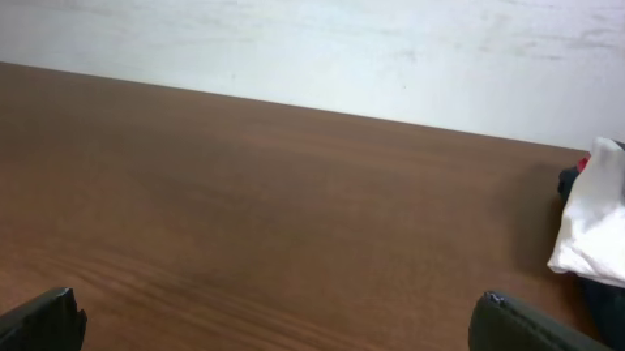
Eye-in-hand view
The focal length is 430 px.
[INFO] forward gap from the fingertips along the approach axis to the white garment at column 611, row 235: 174mm
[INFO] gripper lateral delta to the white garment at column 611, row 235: right by 234mm
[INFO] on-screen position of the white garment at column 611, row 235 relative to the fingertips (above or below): above
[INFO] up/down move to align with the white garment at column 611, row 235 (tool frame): down by 102mm
